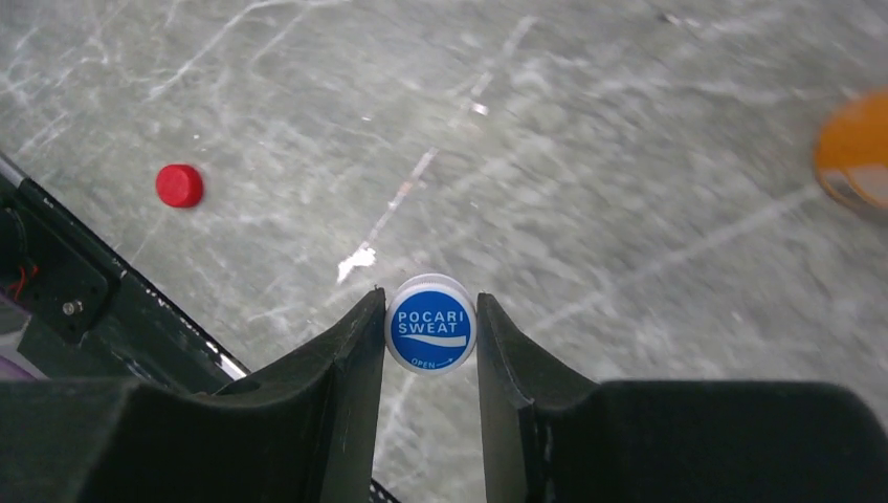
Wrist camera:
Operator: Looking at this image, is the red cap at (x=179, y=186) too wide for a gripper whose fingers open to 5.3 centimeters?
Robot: no
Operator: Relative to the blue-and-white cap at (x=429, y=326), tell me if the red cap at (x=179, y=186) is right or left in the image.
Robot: left
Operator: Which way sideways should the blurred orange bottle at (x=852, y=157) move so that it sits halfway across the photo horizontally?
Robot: left
